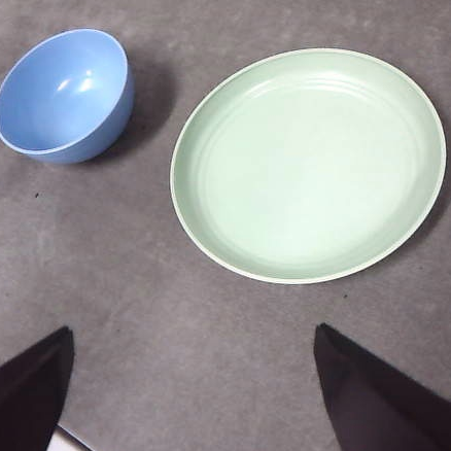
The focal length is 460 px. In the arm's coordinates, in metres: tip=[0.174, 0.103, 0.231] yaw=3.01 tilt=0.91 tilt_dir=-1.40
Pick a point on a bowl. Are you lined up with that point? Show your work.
Bowl: at (64, 94)
Spot straight below the gripper: (309, 420)
Error right in the image: about -0.207 m
Error up in the image: about 0.307 m
Image right, in the arm's axes = (cos(yaw), sin(yaw)) = (cos(3.01), sin(3.01)) = (-0.991, 0.131)
Image up, in the arm's axes = (-sin(yaw), cos(yaw)) = (-0.131, -0.991)
Move = error right * image right + error up * image up = -0.207 * (-0.991, 0.131) + 0.307 * (-0.131, -0.991) = (0.165, -0.331) m
New position = tip + move = (0.174, 0.103) + (0.165, -0.331) = (0.339, -0.228) m
Length of the move = sqrt(0.165^2 + (-0.331)^2) = 0.370 m
Lined up (within 0.02 m)? 0.370 >= 0.02, so no
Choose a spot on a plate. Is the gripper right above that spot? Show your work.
Plate: at (308, 164)
Spot straight below the gripper: (309, 420)
Error right in the image: about 0.021 m
Error up in the image: about 0.185 m
Image right, in the arm's axes = (cos(yaw), sin(yaw)) = (cos(3.01), sin(3.01)) = (-0.991, 0.131)
Image up, in the arm's axes = (-sin(yaw), cos(yaw)) = (-0.131, -0.991)
Move = error right * image right + error up * image up = 0.021 * (-0.991, 0.131) + 0.185 * (-0.131, -0.991) = (-0.045, -0.181) m
New position = tip + move = (0.174, 0.103) + (-0.045, -0.181) = (0.129, -0.078) m
Length of the move = sqrt((-0.045)^2 + (-0.181)^2) = 0.187 m
Lined up (within 0.02 m)? 0.187 >= 0.02, so no
